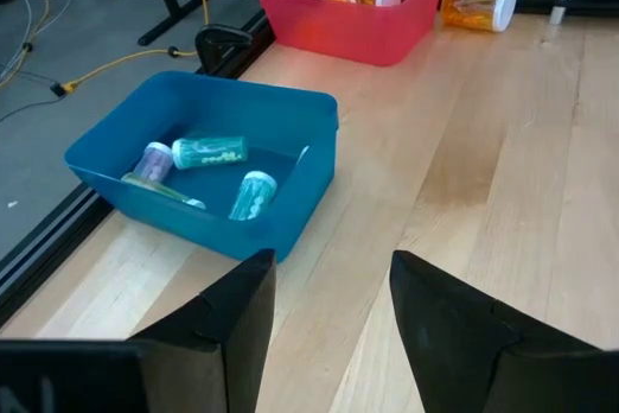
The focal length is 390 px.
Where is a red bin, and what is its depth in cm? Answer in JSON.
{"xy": [365, 33], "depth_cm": 40.0}
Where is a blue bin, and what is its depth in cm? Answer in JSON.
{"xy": [184, 105], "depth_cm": 36.5}
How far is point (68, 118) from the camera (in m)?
2.206
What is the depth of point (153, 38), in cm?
275.5
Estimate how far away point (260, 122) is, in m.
0.335
